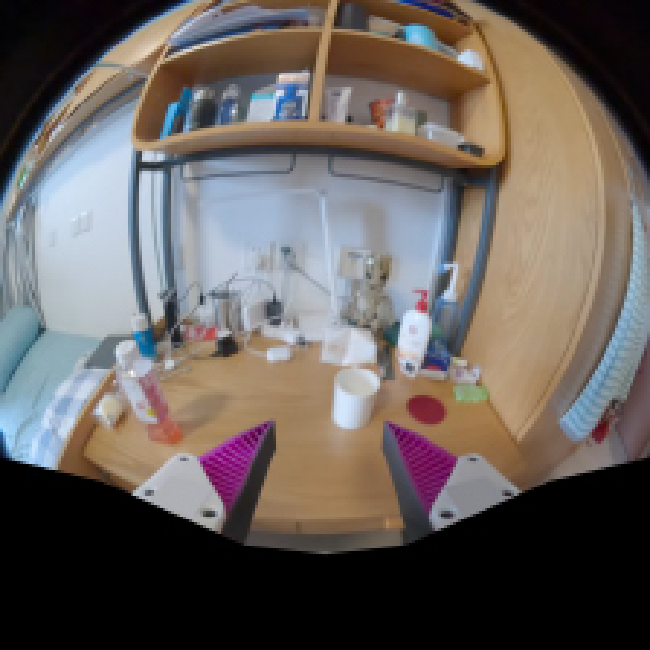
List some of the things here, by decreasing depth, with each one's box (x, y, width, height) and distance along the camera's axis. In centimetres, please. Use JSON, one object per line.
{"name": "blue bottle", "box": [432, 264, 26, 87], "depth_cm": 60.8}
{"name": "white power adapter", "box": [267, 345, 26, 18], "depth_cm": 59.5}
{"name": "white pump bottle", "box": [395, 290, 37, 87], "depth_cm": 57.1}
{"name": "green sticky note", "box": [453, 386, 35, 17], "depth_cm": 50.3}
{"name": "blue bottle", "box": [131, 313, 26, 47], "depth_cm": 48.2}
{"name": "red round coaster", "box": [406, 395, 41, 29], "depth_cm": 47.0}
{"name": "white cup", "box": [331, 369, 49, 60], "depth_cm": 45.8}
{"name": "clear plastic bottle", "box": [116, 340, 67, 104], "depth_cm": 27.5}
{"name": "desk lamp", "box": [133, 421, 143, 122], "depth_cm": 7.6}
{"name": "desk lamp", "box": [383, 421, 136, 122], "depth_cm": 7.6}

